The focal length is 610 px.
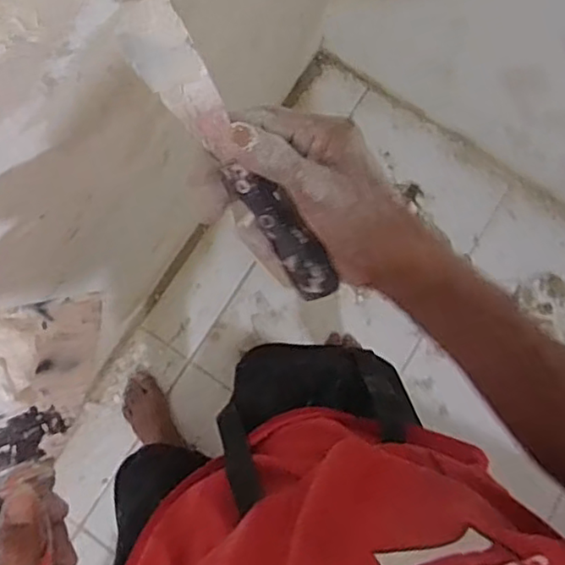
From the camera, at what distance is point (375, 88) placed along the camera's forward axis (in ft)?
4.921

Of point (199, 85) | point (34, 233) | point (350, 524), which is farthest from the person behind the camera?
point (34, 233)

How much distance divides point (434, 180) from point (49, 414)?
128.2 cm

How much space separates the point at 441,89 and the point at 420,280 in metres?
1.188

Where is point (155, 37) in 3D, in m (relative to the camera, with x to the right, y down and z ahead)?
(-0.073, -0.141, 0.327)

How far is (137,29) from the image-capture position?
32.7cm

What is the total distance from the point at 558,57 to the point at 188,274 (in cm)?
88.6

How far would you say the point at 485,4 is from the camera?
1.153 metres

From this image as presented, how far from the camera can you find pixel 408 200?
148.9 cm

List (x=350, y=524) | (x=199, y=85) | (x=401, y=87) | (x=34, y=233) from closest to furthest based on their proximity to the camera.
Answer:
(x=199, y=85), (x=350, y=524), (x=34, y=233), (x=401, y=87)

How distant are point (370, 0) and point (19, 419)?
48.62 inches

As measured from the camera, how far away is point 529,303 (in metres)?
1.518

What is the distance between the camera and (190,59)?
0.323m

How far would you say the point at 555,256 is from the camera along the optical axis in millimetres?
1530

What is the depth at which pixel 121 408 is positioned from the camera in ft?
4.719

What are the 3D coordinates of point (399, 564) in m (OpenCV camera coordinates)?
(0.056, 0.134, 0.353)

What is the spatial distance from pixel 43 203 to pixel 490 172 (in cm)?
125.6

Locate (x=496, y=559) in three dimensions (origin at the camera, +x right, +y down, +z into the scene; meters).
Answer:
(0.098, 0.124, 0.335)

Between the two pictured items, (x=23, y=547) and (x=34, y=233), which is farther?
(x=34, y=233)

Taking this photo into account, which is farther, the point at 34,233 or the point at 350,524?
the point at 34,233

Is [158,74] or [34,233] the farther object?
[34,233]

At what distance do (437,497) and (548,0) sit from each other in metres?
0.969

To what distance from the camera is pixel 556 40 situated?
43.19 inches
